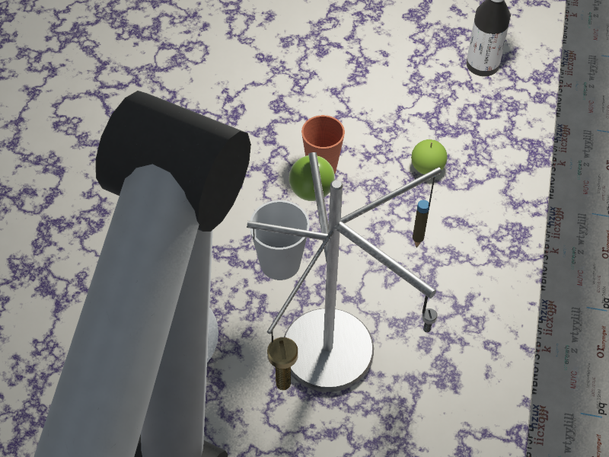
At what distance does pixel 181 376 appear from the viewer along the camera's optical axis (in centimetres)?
122.7

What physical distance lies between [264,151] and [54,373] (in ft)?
1.76

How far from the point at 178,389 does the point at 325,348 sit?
0.44 m

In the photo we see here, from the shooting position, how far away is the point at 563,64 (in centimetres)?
293.6

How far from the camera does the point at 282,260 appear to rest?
1460 millimetres

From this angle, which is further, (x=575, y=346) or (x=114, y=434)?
(x=575, y=346)

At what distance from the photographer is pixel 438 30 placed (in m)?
2.07

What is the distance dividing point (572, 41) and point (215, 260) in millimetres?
1619

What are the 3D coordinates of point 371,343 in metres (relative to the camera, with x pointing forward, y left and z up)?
(1.663, -0.104, -0.178)

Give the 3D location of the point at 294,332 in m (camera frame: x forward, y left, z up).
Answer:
(1.673, 0.015, -0.162)

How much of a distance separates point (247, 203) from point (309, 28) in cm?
43.2

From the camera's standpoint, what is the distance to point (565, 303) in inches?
98.50

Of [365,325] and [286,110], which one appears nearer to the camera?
[365,325]

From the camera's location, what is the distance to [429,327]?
4.505 ft

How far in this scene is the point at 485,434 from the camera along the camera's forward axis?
1.59 metres

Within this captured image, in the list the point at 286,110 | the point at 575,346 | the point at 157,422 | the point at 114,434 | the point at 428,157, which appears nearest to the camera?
the point at 114,434

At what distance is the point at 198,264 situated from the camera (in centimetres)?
110.5
